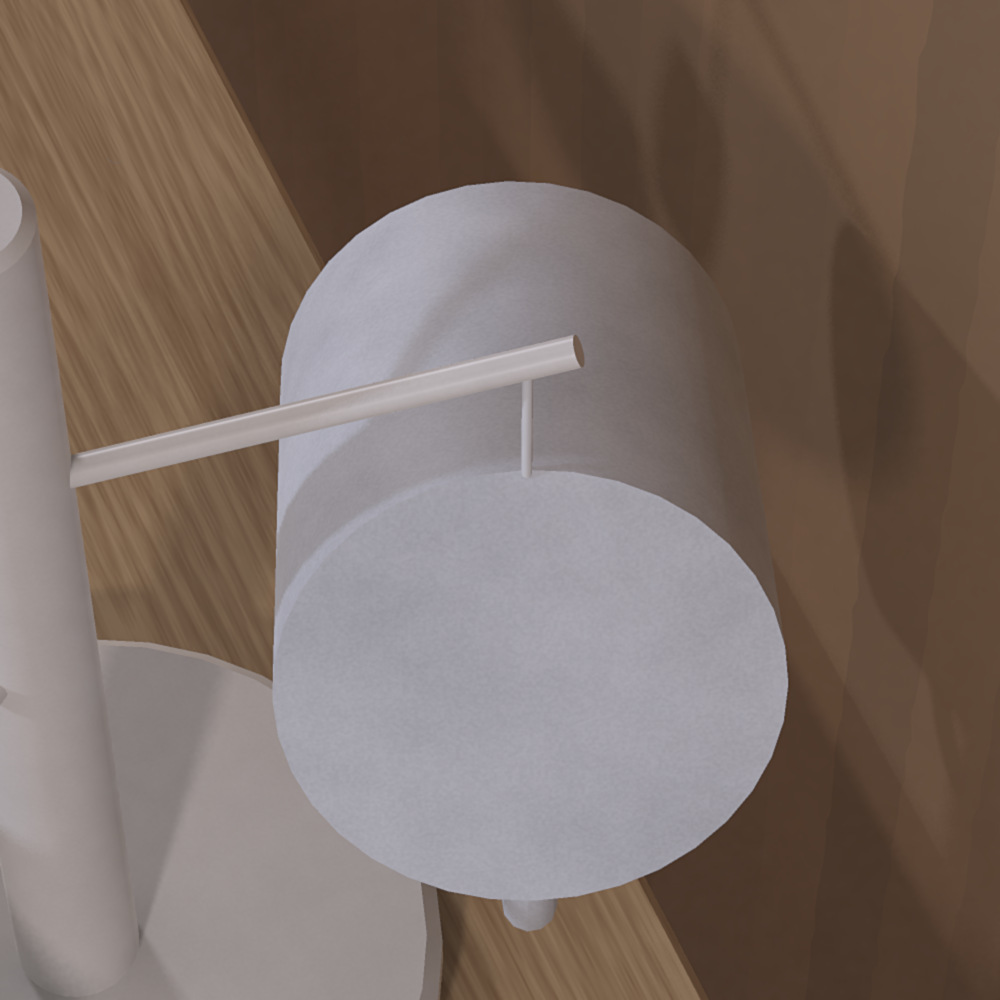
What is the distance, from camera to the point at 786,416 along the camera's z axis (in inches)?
37.06

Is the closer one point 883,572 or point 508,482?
point 508,482

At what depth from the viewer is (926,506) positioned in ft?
2.872

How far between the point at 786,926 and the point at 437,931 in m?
0.228

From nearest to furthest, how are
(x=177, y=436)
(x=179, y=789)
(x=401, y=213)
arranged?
(x=177, y=436) < (x=401, y=213) < (x=179, y=789)

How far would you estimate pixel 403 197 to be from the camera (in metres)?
1.197

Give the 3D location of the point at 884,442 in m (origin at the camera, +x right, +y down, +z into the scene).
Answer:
(0.076, -0.011, 0.886)

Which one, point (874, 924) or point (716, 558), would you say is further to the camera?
point (874, 924)

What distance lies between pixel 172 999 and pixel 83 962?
0.83 inches

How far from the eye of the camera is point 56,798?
0.800m

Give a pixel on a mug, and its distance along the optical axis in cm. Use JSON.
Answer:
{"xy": [505, 599], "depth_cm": 74.9}

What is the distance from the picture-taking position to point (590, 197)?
825mm

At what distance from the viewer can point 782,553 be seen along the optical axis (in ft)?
3.213

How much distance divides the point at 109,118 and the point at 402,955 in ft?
0.743

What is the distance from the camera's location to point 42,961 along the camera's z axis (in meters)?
0.854

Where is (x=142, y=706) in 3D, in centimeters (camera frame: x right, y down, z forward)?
(-7.1, 4.1, 90.0)

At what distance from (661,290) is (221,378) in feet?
0.580

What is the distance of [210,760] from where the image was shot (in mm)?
893
